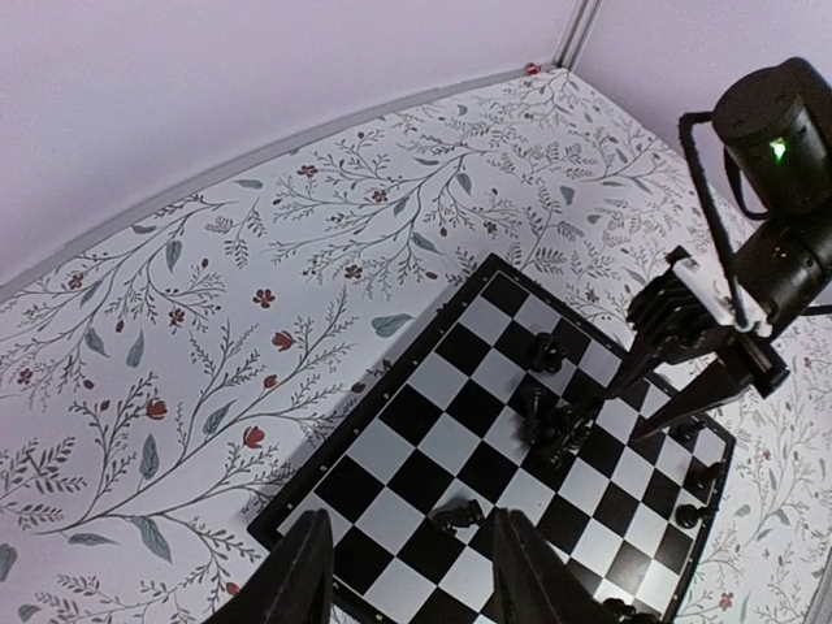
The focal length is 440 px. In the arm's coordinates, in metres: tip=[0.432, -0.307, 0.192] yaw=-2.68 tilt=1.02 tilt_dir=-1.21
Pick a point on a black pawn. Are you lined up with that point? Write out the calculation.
Black pawn: pixel (547, 356)
Going straight down, the gripper lands at: (365, 544)
Gap right in the image ~ 0.126 m
Gap up in the image ~ 0.130 m
Image right, in the arm's axes = (cos(yaw), sin(yaw)) = (cos(-2.68), sin(-2.68)) = (-0.895, -0.445)
Image up, in the arm's axes = (-sin(yaw), cos(yaw)) = (0.445, -0.895)
Move = gap right * image right + gap up * image up = 0.126 * (-0.895, -0.445) + 0.130 * (0.445, -0.895) = (-0.055, -0.172) m
Goal = tip + move = (0.432, -0.307) + (-0.055, -0.172) = (0.377, -0.479) m
Length of the move = sqrt((-0.055)**2 + (-0.172)**2) = 0.181 m
Lined up (within 0.02 m)? 0.181 >= 0.02, so no
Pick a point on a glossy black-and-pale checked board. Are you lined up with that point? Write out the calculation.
Glossy black-and-pale checked board: pixel (429, 441)
Going straight down, the gripper lands at: (365, 544)
Gap right in the image ~ 0.039 m
Gap up in the image ~ 0.068 m
Image right, in the arm's axes = (cos(yaw), sin(yaw)) = (cos(-2.68), sin(-2.68)) = (-0.895, -0.445)
Image up, in the arm's axes = (-sin(yaw), cos(yaw)) = (0.445, -0.895)
Move = gap right * image right + gap up * image up = 0.039 * (-0.895, -0.445) + 0.068 * (0.445, -0.895) = (-0.005, -0.078) m
Goal = tip + move = (0.432, -0.307) + (-0.005, -0.078) = (0.427, -0.385) m
Length of the move = sqrt((-0.005)**2 + (-0.078)**2) = 0.078 m
Lined up (within 0.02 m)? 0.078 >= 0.02, so no
